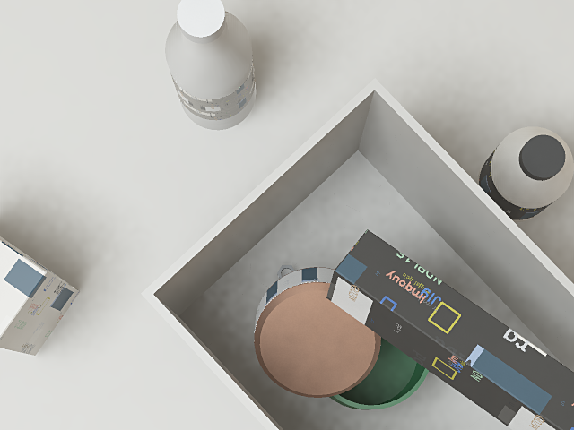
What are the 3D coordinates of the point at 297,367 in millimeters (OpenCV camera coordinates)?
(7, 103, 989)

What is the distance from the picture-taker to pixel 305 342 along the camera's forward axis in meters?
0.983

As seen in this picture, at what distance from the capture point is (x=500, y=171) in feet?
3.431

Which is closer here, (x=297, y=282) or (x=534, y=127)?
(x=297, y=282)

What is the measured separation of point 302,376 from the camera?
0.992 meters

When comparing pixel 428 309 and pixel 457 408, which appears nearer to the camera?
pixel 428 309

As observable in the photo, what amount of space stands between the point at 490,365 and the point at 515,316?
227 mm

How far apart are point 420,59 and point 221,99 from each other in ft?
0.635

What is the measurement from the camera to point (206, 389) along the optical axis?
1.124 meters

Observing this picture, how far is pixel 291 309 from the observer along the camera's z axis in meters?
0.975

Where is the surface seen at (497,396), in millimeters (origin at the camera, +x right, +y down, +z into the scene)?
(130, 113, 915)

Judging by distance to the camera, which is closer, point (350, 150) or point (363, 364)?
point (363, 364)

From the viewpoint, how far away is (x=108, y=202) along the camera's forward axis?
3.748ft

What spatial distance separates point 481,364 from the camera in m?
0.907

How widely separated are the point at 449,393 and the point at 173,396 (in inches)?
8.27

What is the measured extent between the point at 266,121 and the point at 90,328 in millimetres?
211

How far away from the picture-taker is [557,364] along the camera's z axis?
91.1 cm
